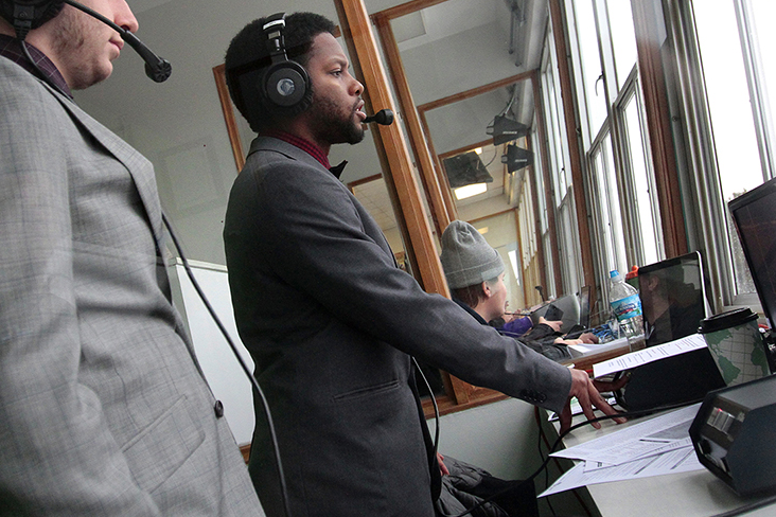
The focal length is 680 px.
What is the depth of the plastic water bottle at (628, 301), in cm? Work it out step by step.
Edge pixels: (616, 269), (631, 341)
Real size ≈ 24.6 cm
Size in pixels = sqrt((631 - 616)^2 + (341 - 269)^2) = 74 px
Distance from the camera = focal length * real size / size in pixels = 680 * 24.6 / 74 = 226.1 cm
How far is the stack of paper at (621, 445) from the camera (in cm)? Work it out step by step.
Edge pixels: (538, 496), (701, 468)
Real size ≈ 22.9 cm
Size in pixels = sqrt((701 - 538)^2 + (496 - 468)^2) = 165 px
Distance from the camera = focal length * real size / size in pixels = 680 * 22.9 / 165 = 94.4 cm
